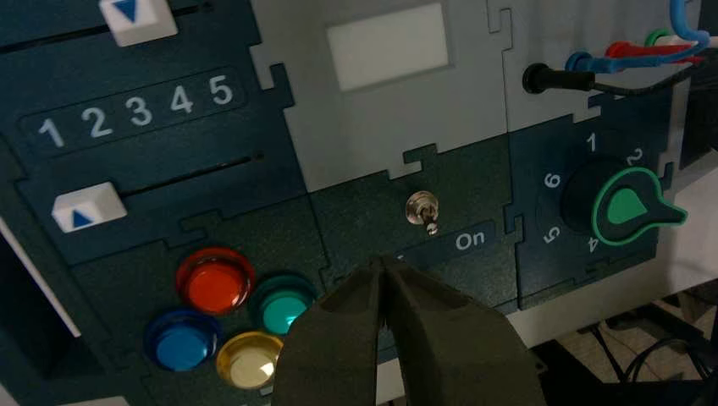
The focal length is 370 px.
Input: In this picture, how far from the camera is the spot at (254, 54)?
Output: 138 mm
Input: camera to the top switch seen at (421, 209) distance pls
Output: 173 mm
Input: What's the camera depth reading for the spot at (394, 98)?
Output: 157 mm
Input: Now determine: the spot at (713, 161) or the spot at (73, 230), which is farther from the camera?
Output: the spot at (713, 161)
Input: Roughly how much farther back than the spot at (25, 44) is the spot at (24, 380)?
Output: 38 mm
Input: Between the spot at (24, 380) and the top switch seen at (421, 209), what's the distance?
Output: 189 mm
Input: Say the depth of the spot at (416, 72).
Output: 156 mm
